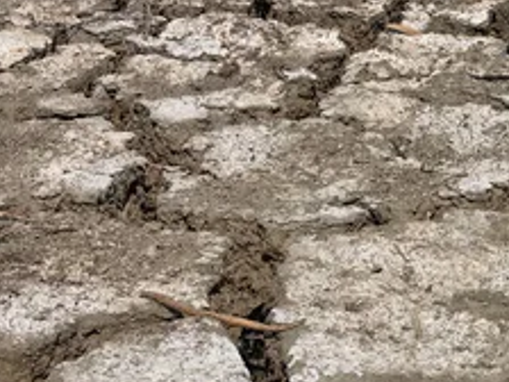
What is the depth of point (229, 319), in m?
2.088
